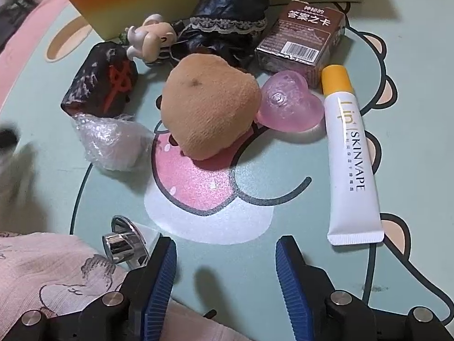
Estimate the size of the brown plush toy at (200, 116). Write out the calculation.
Actual size ≈ 5.1 cm
Edge pixels: (181, 150), (230, 65)
Size in pixels = √((230 - 181)² + (150 - 65)²) = 98 px
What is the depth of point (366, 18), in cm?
17.0
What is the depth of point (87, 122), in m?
0.15
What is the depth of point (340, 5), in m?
0.18
